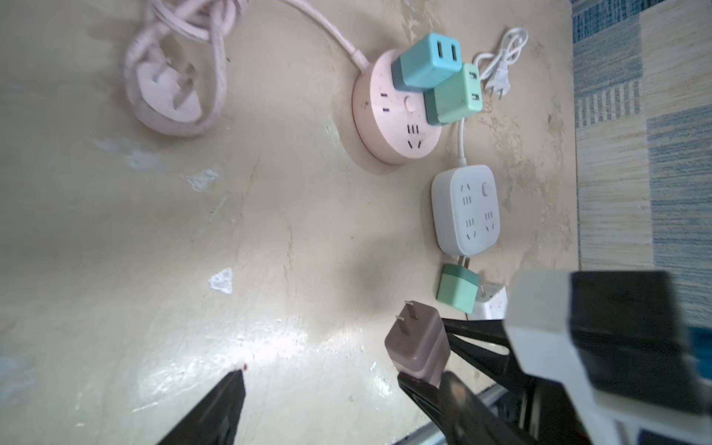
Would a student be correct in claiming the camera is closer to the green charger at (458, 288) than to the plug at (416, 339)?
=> no
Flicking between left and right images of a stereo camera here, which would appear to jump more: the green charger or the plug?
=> the plug
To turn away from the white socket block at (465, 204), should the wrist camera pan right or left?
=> left
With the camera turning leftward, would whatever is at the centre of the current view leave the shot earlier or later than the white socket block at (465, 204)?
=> later
